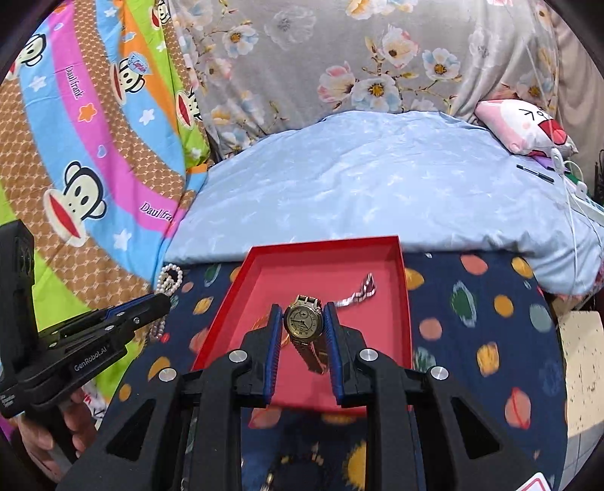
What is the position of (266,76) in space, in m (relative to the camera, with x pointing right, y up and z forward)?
(-0.160, 0.778, 0.799)

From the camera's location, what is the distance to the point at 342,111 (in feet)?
2.946

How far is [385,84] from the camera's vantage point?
0.741 m

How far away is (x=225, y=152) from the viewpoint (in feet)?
3.593

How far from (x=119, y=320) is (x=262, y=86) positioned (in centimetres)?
107.4

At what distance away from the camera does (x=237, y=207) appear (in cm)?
55.0

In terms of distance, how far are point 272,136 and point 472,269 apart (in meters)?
0.977

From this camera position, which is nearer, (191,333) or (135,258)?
(191,333)

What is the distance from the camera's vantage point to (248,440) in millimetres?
195

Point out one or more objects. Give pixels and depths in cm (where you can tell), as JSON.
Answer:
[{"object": "dark blue planet-print cloth", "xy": [472, 321], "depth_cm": 23.1}, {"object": "pink plush pillow", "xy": [525, 128]}, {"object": "gold watch", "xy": [302, 321], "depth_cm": 11.8}, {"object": "gold bangle", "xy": [260, 322]}]

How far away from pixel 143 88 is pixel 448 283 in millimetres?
1063

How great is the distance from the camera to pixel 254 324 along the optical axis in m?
0.319

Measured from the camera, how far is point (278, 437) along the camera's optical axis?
19.5 cm

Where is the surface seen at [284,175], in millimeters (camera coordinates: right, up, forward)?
(-54, 223, 637)

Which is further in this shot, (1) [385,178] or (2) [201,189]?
(2) [201,189]

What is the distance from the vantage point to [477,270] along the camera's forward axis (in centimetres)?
27.7

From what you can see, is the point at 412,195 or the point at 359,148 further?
the point at 359,148

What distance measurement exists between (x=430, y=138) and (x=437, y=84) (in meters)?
0.320
